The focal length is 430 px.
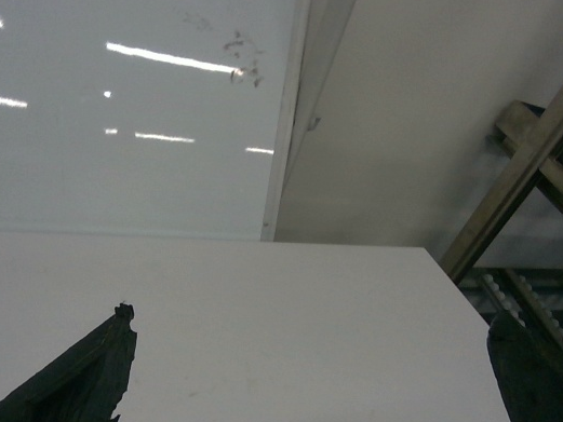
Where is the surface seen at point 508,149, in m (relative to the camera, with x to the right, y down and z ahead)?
(0.550, -0.148, 1.074)

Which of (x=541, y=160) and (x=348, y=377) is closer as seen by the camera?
(x=348, y=377)

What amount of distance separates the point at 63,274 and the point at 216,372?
178 mm

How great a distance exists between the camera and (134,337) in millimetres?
101

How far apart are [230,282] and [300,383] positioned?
138mm

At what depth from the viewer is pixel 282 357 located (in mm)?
423

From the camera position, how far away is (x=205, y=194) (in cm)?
53.3

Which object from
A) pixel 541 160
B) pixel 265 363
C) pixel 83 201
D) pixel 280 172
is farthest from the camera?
pixel 541 160

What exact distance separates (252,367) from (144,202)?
23.0 cm

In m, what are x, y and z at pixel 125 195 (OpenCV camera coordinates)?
(-0.179, -0.016, 0.493)

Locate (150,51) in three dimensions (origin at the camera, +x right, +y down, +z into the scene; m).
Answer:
(-0.142, -0.172, 0.472)

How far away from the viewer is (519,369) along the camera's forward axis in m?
0.090

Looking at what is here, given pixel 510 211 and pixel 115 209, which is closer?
pixel 115 209

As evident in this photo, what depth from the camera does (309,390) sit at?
40.2 cm

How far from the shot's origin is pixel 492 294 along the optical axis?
1.432 metres

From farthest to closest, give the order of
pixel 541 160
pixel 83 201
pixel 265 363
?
pixel 541 160 > pixel 83 201 > pixel 265 363

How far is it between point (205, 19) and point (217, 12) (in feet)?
0.054

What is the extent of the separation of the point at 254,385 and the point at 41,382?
0.338 meters

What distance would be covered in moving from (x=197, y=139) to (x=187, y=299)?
0.190m

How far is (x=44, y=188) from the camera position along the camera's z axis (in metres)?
0.456

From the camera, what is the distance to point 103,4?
44.2cm

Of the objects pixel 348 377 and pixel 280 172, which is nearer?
pixel 348 377

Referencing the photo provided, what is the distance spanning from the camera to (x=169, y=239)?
507mm
